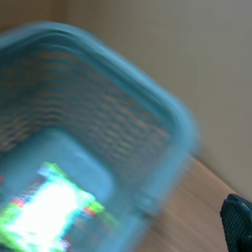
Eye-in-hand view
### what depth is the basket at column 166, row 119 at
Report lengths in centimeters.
~34.3 cm

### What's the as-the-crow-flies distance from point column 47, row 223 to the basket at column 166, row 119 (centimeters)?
~29.4 cm

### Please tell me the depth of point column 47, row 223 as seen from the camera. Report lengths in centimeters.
~41.8 cm

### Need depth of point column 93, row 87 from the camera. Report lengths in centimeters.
~40.9 cm

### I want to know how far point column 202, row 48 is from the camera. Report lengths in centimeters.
~48.2 cm

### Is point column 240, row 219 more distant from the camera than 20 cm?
No

